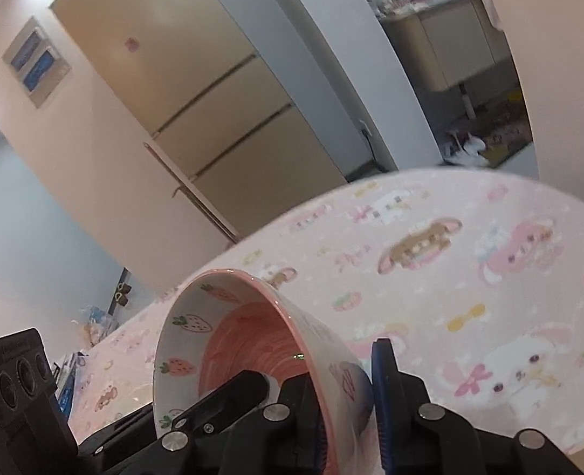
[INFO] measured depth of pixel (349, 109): 65.4 inches
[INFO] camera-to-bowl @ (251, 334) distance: 6.1 inches
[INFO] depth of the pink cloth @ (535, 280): 8.9 inches
